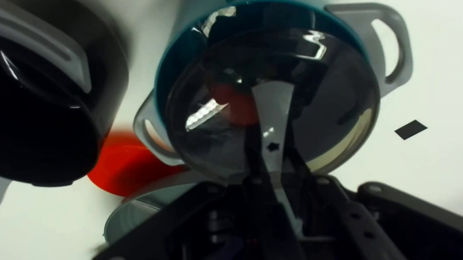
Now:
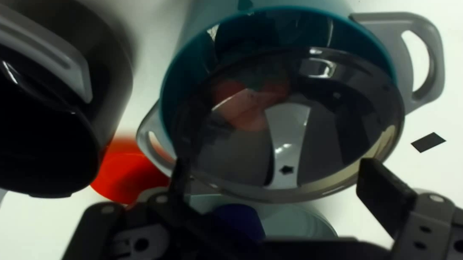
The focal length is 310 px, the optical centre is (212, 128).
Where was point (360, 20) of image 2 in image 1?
[333, 10]
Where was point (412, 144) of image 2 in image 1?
[395, 131]
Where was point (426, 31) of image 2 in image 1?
[393, 19]
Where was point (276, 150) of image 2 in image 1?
[263, 128]
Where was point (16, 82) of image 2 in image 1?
[16, 78]
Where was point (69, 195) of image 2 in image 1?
[70, 183]
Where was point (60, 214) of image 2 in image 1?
[59, 208]
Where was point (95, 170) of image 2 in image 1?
[95, 159]
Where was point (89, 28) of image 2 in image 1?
[86, 24]
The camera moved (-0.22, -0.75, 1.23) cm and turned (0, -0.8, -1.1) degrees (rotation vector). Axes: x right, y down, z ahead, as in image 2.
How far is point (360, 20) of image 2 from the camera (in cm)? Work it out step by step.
In image 1: (333, 10)
Lens distortion: small
Without the rotation = (333, 10) rotated by (0, 0.8, 1.1) degrees = (340, 12)
Parallax in x = 340 - 360 = -20 px
Pixels from centre = 340 - 212 = 128 px
Depth = (focal length * move right - pixels from centre * move ahead) / parallax = (310 * (-0.22) - 128 * 1.23) / (-20) = (-68.2 - 157.44) / (-20) = -225.64 / (-20) = 11.3 cm
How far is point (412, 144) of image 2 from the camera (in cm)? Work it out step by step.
In image 1: (395, 131)
Lens distortion: small
Without the rotation = (395, 131) rotated by (0, 0.8, 1.1) degrees = (401, 135)
Parallax in x = 401 - 412 = -11 px
Pixels from centre = 401 - 212 = 189 px
Depth = (focal length * move right - pixels from centre * move ahead) / parallax = (310 * (-0.22) - 189 * 1.23) / (-11) = (-68.2 - 232.47) / (-11) = -300.67 / (-11) = 27.3 cm
